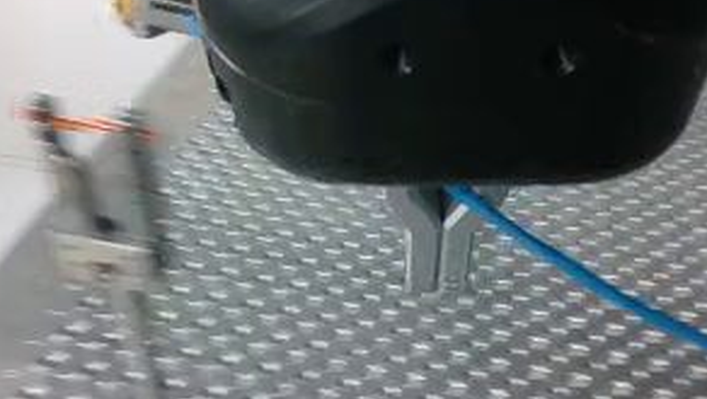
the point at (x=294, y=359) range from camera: 36 centimetres
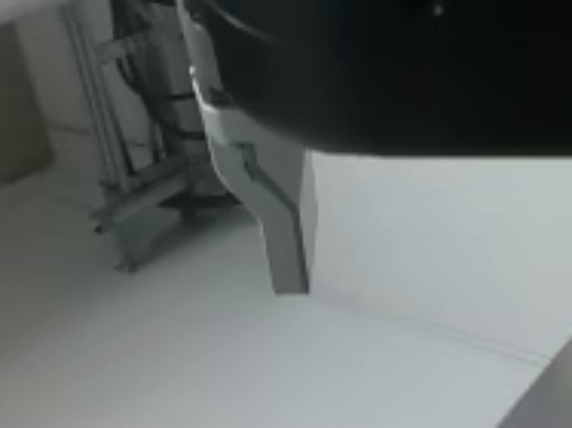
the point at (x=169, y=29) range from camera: 210 centimetres
